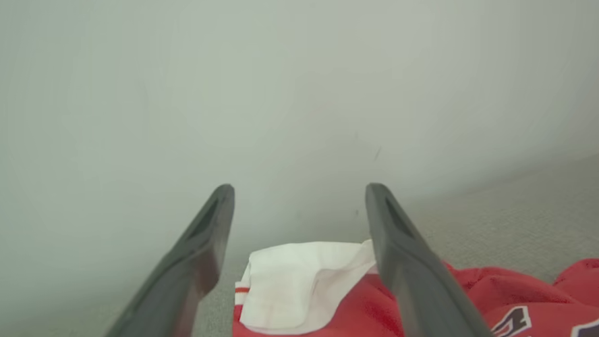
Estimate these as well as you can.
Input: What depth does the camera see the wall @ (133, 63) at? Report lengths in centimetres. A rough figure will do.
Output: 32 cm
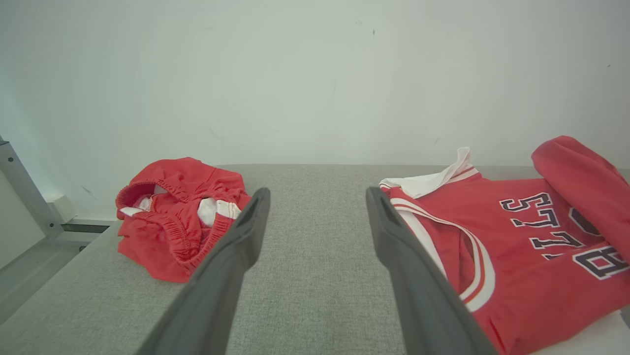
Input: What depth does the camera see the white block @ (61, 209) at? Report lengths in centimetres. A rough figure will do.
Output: 72 cm
